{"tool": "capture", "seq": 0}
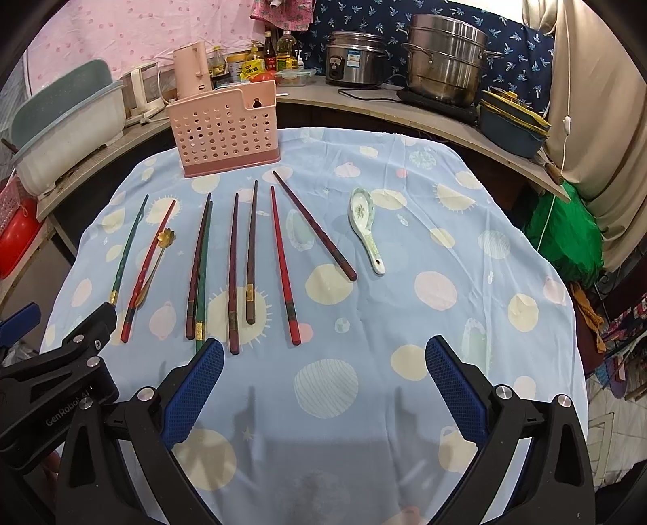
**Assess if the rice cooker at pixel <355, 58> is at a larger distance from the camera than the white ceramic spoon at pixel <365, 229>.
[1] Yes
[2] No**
1

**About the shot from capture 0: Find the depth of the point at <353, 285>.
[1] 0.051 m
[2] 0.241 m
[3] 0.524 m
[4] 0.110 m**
2

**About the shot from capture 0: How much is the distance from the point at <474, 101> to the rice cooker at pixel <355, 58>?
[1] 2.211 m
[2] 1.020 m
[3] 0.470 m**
3

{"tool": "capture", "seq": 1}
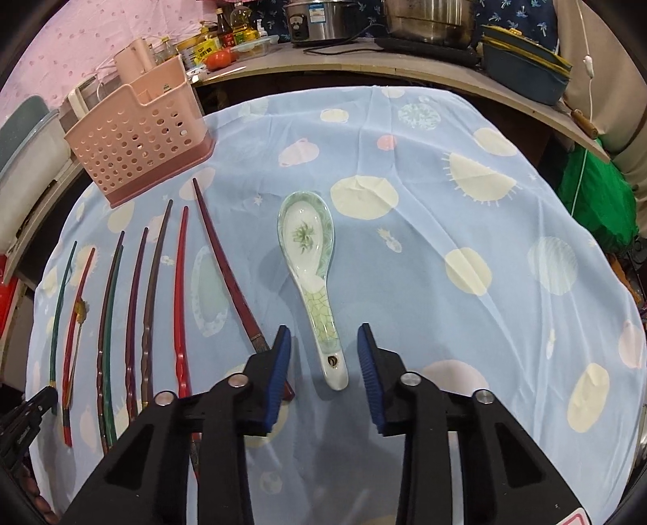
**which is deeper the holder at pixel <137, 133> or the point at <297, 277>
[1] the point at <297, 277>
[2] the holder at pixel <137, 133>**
2

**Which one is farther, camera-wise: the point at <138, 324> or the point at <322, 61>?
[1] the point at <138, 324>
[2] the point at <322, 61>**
2

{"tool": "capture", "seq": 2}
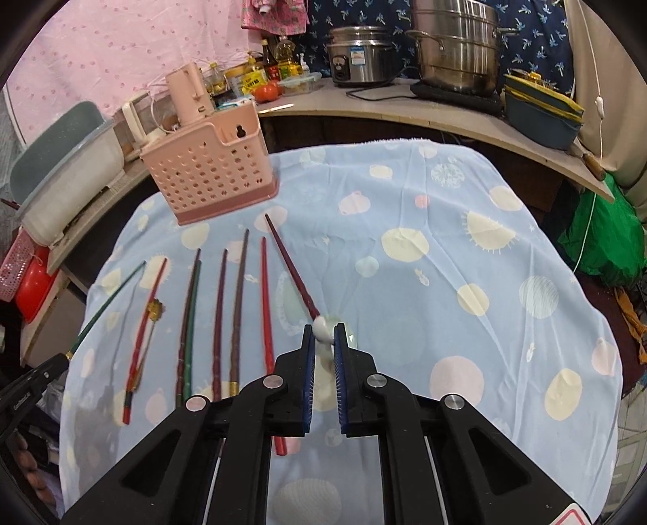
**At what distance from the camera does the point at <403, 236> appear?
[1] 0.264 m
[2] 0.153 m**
1

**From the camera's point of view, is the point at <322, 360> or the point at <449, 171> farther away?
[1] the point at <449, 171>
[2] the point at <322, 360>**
1

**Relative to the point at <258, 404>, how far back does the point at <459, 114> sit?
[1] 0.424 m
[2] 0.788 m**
1

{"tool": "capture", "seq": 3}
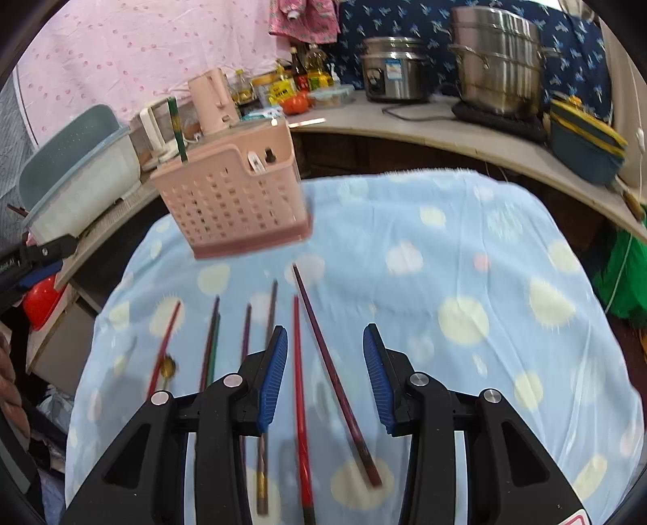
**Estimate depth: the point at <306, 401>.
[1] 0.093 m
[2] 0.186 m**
2

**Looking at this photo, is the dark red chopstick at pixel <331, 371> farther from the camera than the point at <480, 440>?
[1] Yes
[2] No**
1

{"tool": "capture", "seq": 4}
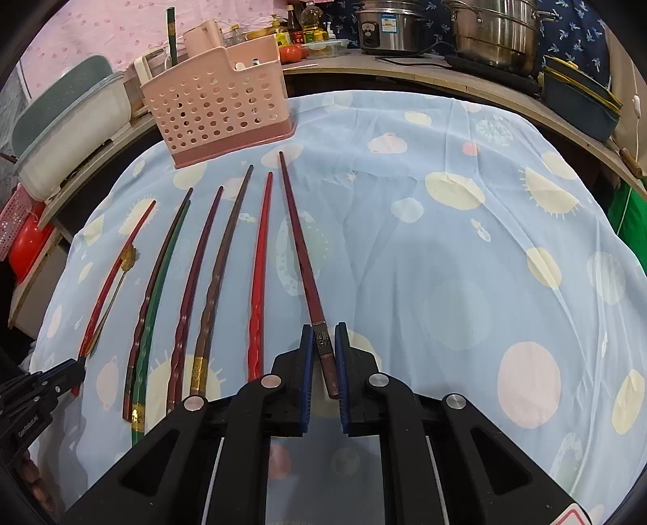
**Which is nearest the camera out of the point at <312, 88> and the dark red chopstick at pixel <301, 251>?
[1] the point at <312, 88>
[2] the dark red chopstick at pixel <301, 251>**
2

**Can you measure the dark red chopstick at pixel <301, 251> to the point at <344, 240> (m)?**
0.029 m

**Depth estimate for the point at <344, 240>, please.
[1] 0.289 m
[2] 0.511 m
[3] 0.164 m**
3

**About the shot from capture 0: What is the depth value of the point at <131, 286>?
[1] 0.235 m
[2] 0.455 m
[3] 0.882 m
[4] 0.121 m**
1

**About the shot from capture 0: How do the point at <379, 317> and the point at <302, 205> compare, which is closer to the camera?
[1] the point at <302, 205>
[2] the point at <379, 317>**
2

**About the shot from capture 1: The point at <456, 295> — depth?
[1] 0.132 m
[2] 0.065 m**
1

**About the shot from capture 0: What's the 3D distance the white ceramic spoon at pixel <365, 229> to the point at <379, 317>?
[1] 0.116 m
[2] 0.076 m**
1

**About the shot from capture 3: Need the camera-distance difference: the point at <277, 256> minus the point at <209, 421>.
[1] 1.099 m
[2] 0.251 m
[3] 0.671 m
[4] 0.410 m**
2

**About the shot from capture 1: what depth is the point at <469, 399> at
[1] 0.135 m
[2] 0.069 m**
2

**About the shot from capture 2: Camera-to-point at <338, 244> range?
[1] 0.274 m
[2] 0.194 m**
1

